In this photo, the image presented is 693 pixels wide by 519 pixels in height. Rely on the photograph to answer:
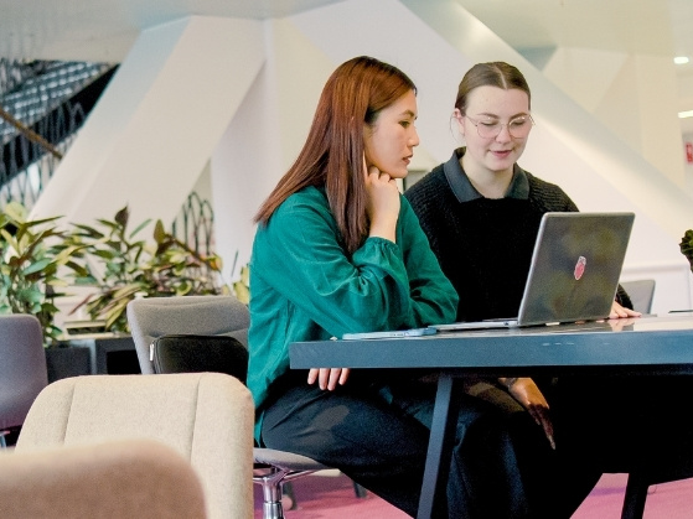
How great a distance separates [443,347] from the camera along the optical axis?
1.67 metres

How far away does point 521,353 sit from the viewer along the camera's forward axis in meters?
1.56

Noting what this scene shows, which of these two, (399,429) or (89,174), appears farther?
(89,174)

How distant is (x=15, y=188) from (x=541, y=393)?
9273 mm

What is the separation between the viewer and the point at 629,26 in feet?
27.8

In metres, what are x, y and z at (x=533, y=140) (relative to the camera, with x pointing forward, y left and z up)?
(6.54, -1.05, 0.67)

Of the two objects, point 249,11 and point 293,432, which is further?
point 249,11

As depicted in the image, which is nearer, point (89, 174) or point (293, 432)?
point (293, 432)

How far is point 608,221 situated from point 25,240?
3383 millimetres

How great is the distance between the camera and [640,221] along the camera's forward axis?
613 centimetres

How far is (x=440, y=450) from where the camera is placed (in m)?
1.86

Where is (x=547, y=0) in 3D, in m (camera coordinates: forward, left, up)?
(7.80, -1.34, 1.73)

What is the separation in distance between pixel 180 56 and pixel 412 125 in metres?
5.27

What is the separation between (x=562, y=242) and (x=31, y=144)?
8905mm

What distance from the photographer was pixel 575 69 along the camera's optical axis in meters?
9.12

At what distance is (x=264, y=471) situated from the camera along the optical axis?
2488mm

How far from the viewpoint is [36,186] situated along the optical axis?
418 inches

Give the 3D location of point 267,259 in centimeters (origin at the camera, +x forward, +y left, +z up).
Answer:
(224, 15, 0)

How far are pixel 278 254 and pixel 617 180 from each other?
441 centimetres

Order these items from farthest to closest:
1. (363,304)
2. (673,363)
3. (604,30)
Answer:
(604,30), (363,304), (673,363)

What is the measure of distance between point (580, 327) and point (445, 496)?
390 millimetres

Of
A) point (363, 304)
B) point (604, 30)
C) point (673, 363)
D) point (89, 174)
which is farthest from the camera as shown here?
point (604, 30)

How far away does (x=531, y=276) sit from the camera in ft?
6.35
